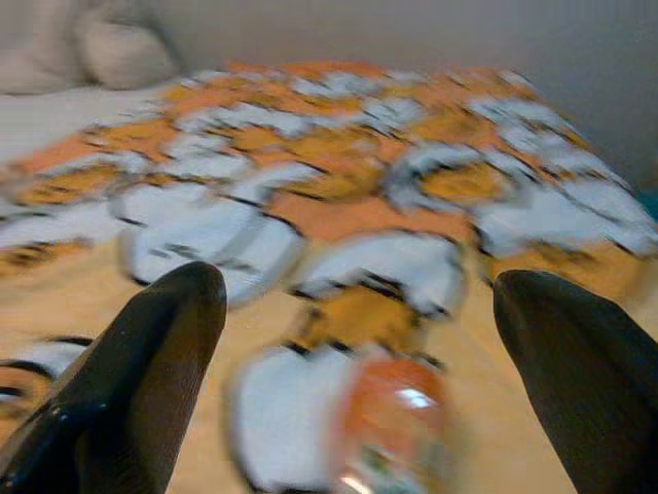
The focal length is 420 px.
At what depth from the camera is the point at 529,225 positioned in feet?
1.287

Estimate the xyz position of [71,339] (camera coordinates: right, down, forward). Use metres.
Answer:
(-0.181, 0.067, 0.293)

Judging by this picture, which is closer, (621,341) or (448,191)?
(621,341)

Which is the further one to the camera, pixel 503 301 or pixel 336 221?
pixel 336 221

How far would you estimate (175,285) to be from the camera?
0.084m

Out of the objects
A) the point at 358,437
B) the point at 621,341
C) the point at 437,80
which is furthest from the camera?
the point at 437,80

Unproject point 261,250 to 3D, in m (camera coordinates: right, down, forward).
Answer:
(-0.061, 0.006, 0.379)

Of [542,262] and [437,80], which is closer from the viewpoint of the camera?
[542,262]

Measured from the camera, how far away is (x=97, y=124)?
80.5cm

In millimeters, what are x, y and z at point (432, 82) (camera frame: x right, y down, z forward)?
(219, -342, 886)

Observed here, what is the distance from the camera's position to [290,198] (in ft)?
1.522

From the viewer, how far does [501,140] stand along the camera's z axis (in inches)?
22.91

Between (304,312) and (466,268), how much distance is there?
13.8cm

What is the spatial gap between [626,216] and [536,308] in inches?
15.99

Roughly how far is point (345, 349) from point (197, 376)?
0.197 metres

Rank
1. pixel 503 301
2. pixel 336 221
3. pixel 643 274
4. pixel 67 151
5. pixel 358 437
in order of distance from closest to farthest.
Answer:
1. pixel 503 301
2. pixel 358 437
3. pixel 643 274
4. pixel 336 221
5. pixel 67 151

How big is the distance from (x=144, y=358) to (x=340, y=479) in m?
0.144

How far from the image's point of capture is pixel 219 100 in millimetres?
859

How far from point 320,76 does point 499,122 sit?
1.554ft

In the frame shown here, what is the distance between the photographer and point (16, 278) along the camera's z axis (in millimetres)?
376

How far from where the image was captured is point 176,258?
1.240 ft

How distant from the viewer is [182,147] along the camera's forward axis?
65.4 centimetres

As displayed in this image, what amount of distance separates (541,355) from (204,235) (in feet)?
1.194
